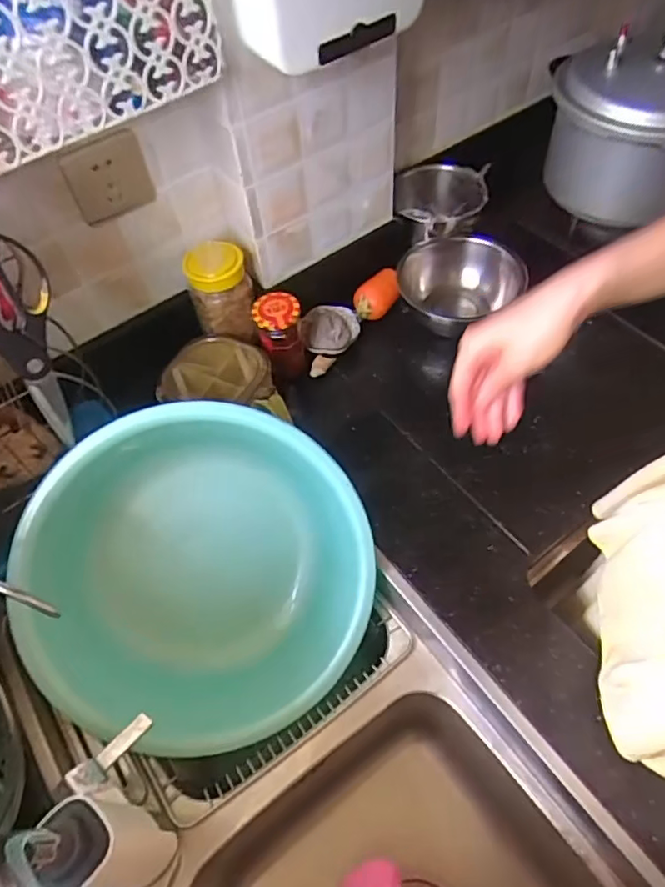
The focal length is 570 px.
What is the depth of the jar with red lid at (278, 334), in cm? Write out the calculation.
Endpoints: (274, 291), (283, 378)
Actual size ≈ 12.5 cm
Size in the image = √((283 - 274)² + (378 - 291)²) = 87 px
Distance = focal length · actual size / size in the image = 570 · 12.5 / 87 = 81.9 cm
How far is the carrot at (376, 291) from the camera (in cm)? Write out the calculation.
Endpoints: (354, 309), (397, 275)
Actual size ≈ 8.4 cm
Size in the image = √((397 - 354)² + (309 - 275)²) = 55 px
Distance = focal length · actual size / size in the image = 570 · 8.4 / 55 = 87.1 cm
